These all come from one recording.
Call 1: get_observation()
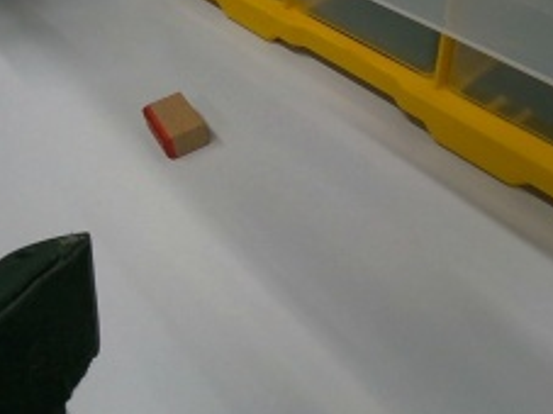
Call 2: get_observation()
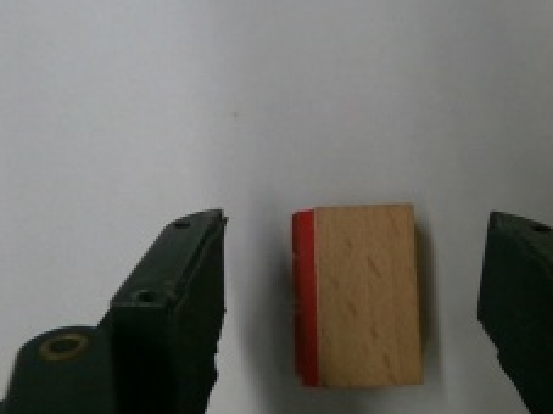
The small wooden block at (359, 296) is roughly 2.4 cm across.
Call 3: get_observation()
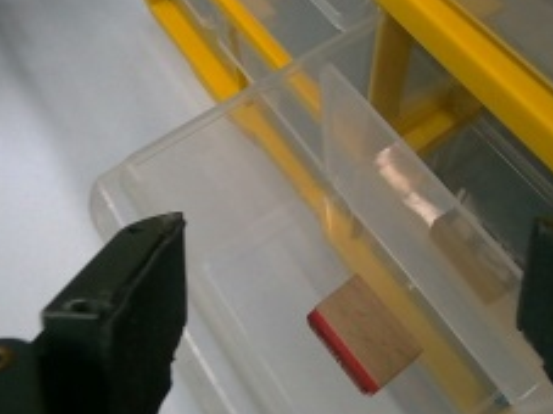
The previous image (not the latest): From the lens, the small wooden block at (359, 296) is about 10.5 cm away.
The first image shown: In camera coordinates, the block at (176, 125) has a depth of 29.1 cm.
